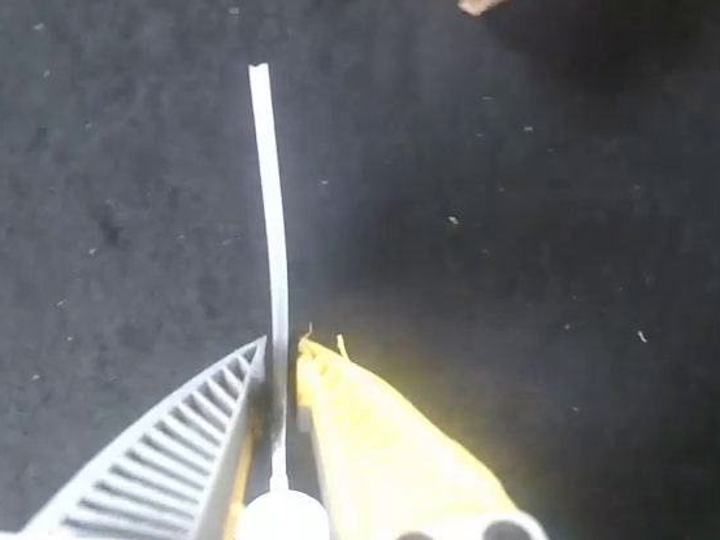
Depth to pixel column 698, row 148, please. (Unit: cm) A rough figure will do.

16

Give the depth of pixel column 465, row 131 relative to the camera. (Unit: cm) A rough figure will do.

16

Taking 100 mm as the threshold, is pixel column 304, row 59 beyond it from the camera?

yep

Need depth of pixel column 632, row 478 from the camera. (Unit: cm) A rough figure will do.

17

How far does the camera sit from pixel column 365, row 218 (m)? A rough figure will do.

0.16

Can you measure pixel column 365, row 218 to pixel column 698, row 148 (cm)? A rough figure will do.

9

